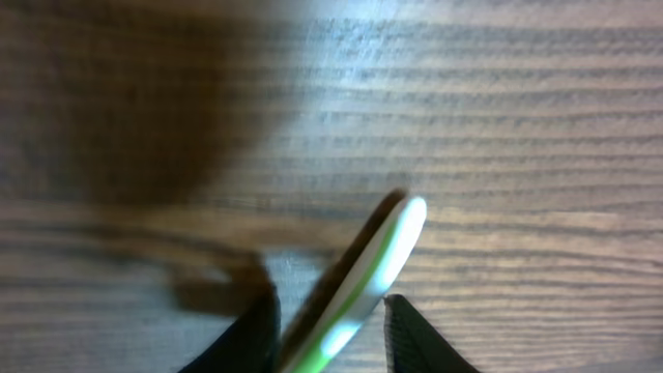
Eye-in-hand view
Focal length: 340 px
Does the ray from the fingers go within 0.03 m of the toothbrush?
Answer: yes
